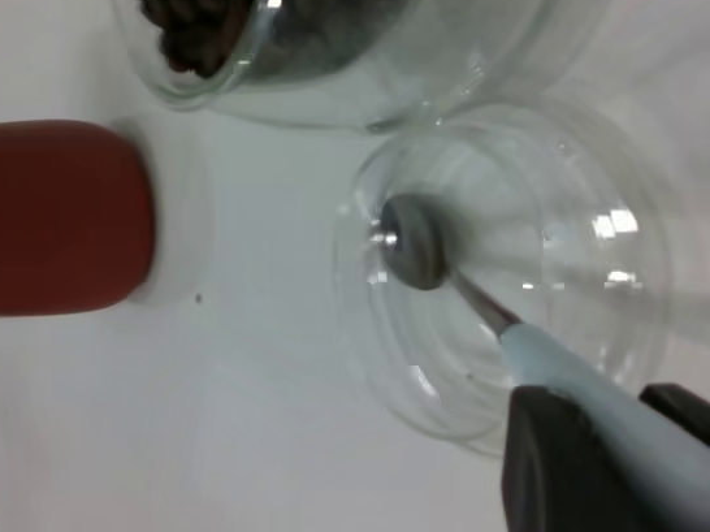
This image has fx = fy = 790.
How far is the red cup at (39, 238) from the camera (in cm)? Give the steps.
Real size ≈ 8.7 cm
Endpoints: (33, 121), (43, 313)
Size in the image = √((43 - 33)² + (313 - 121)²) = 192 px
Depth = focal length · real size / size in the image = 790 · 8.7 / 192 = 35.8 cm
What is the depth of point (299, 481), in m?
0.284
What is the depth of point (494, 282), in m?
0.201
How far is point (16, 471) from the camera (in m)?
0.624
